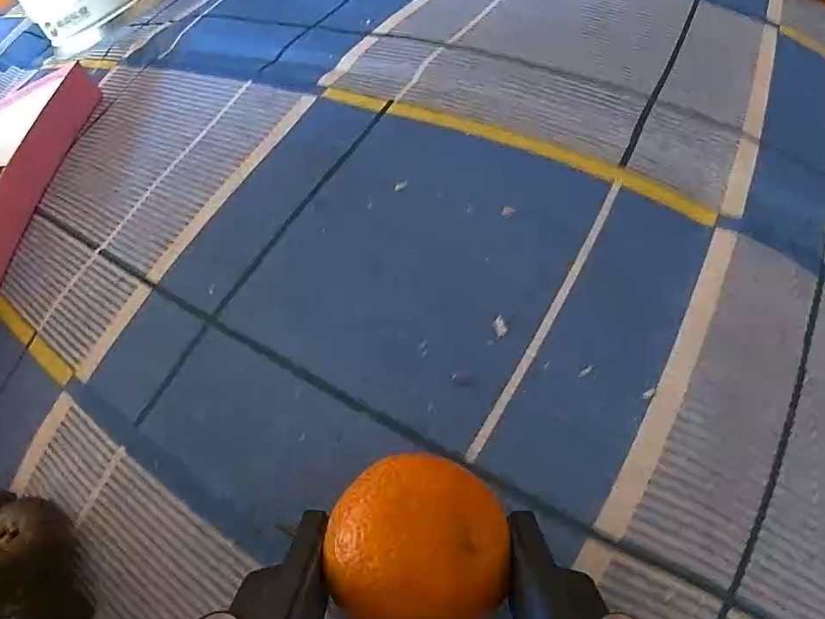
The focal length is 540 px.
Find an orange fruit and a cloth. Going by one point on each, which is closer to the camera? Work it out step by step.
Orange fruit: pixel (416, 545), depth: about 9.6 cm
Cloth: pixel (633, 231), depth: about 15.5 cm
Compare the depths: 9.6 < 15.5
Closer to the camera: orange fruit
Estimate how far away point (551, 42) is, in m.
0.197
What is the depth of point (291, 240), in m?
0.175
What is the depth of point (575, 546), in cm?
12.3
